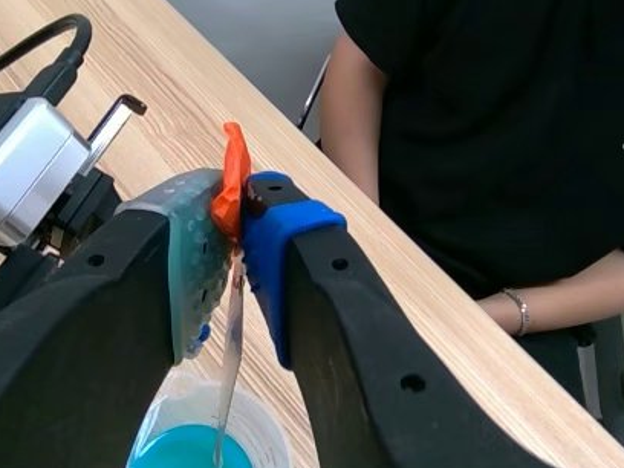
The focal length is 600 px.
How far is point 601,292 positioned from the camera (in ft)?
2.399

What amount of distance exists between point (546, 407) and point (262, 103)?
1.324 feet

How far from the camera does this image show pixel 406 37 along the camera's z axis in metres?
0.710

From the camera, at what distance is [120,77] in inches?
23.86

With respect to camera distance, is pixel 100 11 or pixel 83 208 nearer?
pixel 83 208

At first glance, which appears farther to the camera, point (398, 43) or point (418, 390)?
point (398, 43)

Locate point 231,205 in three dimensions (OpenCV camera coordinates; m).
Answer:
(-0.016, -0.006, 0.122)

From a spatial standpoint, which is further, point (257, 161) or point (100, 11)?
point (100, 11)

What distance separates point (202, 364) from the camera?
456 mm

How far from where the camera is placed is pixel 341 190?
0.604 metres

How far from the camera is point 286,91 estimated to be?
1.089 metres

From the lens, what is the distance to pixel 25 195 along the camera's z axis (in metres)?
0.202

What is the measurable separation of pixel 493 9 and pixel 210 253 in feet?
2.016

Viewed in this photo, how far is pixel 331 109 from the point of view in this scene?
2.560ft

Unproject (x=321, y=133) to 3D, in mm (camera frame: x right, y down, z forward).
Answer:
(13, -135, 801)

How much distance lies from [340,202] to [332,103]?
0.233 m

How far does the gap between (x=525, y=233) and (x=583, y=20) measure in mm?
244
